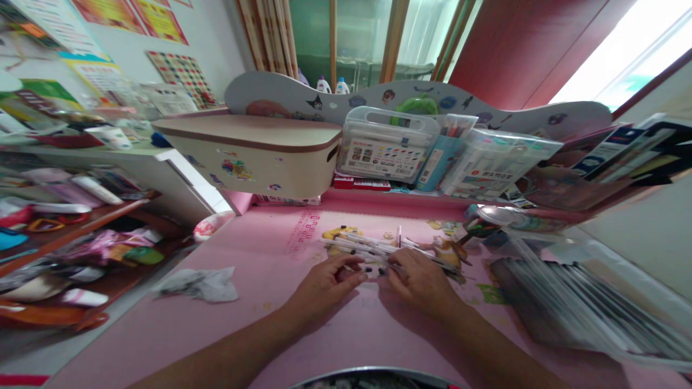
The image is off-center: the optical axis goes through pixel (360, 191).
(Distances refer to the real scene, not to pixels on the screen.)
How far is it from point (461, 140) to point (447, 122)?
0.151 ft

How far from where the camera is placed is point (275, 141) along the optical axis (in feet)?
0.703

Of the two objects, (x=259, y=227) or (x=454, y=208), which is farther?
(x=454, y=208)

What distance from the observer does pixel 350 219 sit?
0.454m

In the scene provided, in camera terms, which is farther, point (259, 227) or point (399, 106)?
point (259, 227)

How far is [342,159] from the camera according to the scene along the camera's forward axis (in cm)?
32.6

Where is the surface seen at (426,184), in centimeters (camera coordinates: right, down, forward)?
(14.0, -2.0, 35.6)

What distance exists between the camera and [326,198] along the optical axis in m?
0.521

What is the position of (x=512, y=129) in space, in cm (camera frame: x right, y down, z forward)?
(29.7, -16.1, 32.7)

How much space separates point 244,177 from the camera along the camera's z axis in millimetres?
256

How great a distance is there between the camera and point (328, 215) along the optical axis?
0.466 metres

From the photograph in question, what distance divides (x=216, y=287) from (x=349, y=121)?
42.4 centimetres

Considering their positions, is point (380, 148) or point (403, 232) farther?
point (403, 232)

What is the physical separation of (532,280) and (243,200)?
2.047ft

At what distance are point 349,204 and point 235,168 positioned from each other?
322 millimetres

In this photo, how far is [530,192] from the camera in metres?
0.338

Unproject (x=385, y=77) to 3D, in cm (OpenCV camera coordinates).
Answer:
(28.5, -172.8, 190.1)

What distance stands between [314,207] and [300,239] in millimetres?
131

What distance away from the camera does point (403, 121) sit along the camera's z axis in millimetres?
333

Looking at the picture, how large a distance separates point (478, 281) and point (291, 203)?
1.651ft

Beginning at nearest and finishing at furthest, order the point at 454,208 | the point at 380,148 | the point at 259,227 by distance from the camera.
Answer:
the point at 380,148 → the point at 259,227 → the point at 454,208

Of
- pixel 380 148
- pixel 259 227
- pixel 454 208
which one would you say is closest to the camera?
pixel 380 148

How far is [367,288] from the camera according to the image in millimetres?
303
